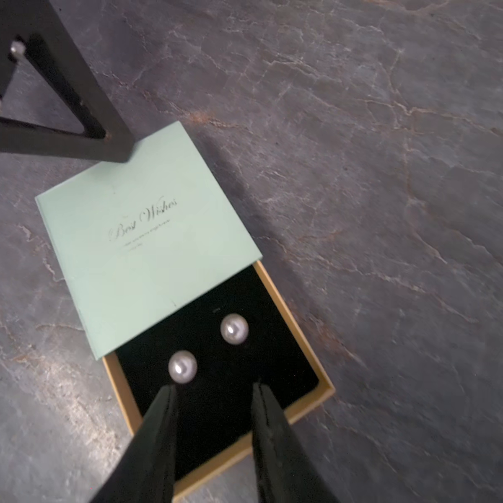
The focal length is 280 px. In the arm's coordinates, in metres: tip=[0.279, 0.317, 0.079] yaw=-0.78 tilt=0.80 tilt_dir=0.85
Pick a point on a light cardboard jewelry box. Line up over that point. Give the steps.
Light cardboard jewelry box: at (157, 254)
Where the gripper would land: (217, 391)
Error right in the picture ~ -0.029 m
Error up in the picture ~ 0.059 m
Picture right, in the arm's axes = (cos(yaw), sin(yaw)) = (cos(-0.78), sin(-0.78)) = (0.711, -0.703)
Picture up, in the arm's axes = (-sin(yaw), cos(yaw)) = (0.703, 0.711)
Move = error right * picture right + error up * picture up = -0.029 * (0.711, -0.703) + 0.059 * (0.703, 0.711) = (0.021, 0.062) m
Target = tip + move = (0.279, 0.317) + (0.021, 0.062) = (0.300, 0.379) m
Distance to move = sqrt(0.021**2 + 0.062**2) = 0.065 m
Lined up to begin with (within 0.02 m)? 0.065 >= 0.02, so no
